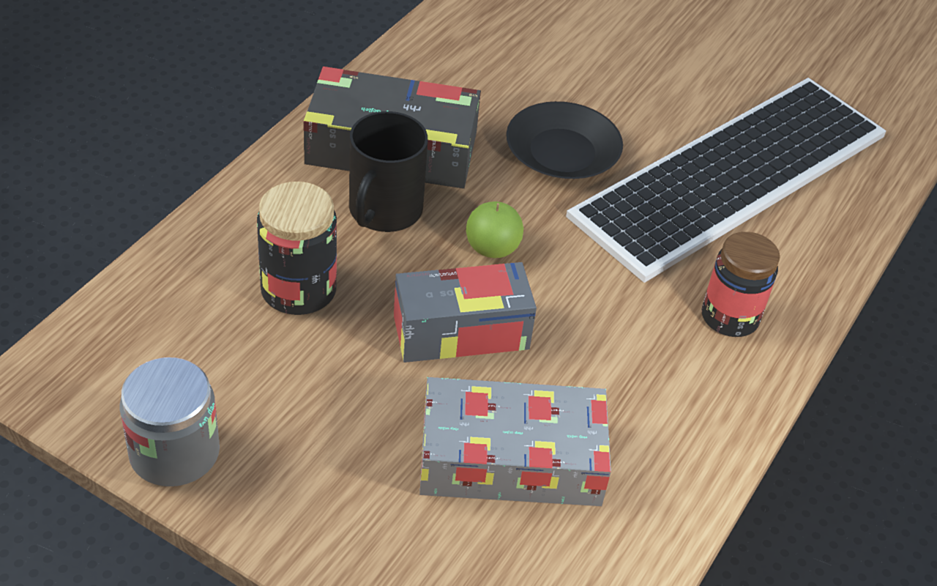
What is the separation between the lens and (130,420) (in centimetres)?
122.5

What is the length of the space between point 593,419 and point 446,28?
711 millimetres

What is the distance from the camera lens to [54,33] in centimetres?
275.0

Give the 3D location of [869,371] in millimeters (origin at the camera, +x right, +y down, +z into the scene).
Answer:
(682, 134, 2293)

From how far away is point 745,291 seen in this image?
1.41m

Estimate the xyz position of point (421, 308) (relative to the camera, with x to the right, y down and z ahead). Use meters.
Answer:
(-0.048, 0.016, 1.370)

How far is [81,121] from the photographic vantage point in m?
2.57

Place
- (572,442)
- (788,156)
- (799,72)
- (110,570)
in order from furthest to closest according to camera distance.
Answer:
(110,570) > (799,72) > (788,156) > (572,442)

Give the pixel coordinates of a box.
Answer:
(411,98)

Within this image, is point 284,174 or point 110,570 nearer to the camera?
point 284,174

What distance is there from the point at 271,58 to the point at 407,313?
150.9 cm

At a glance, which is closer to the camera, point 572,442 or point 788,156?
point 572,442

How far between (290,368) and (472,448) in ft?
0.77

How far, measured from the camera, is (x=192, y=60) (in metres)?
2.72

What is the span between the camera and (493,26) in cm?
181.8

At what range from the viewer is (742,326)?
4.747 feet

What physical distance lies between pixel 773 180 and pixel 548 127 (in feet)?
0.92

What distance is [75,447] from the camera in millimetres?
1305
